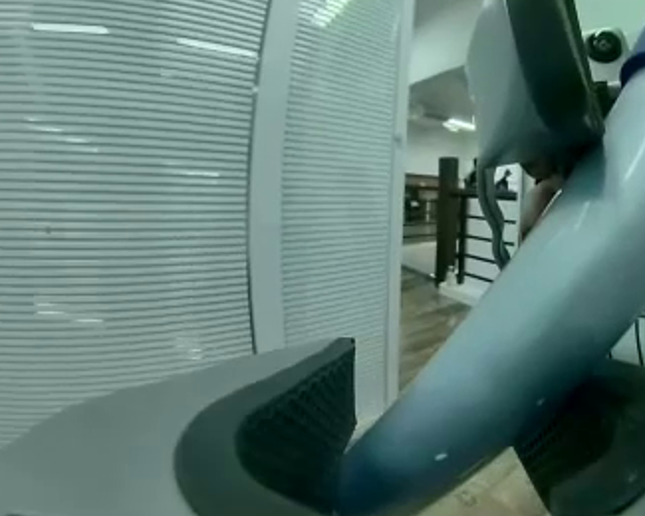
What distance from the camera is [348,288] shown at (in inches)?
42.30

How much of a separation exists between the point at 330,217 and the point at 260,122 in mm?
364

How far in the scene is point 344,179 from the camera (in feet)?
3.207

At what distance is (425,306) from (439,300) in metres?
0.205

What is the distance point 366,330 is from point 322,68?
93.6 centimetres

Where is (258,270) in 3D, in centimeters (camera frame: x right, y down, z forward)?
(-18.7, 4.0, 93.5)

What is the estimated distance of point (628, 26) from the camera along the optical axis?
2.119 feet

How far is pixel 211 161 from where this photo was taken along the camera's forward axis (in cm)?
82.1

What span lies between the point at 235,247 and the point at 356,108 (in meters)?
0.583

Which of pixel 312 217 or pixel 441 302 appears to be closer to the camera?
pixel 312 217

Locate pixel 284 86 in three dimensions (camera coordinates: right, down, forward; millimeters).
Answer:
(-137, -497, 824)

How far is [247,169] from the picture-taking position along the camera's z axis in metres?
0.862

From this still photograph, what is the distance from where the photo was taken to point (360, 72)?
0.899m

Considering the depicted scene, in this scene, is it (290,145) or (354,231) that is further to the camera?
(354,231)

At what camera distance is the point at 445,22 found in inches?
85.45

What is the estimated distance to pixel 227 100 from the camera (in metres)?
0.792

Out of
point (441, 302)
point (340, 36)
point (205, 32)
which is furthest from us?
point (441, 302)

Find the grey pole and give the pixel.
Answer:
(574, 262)
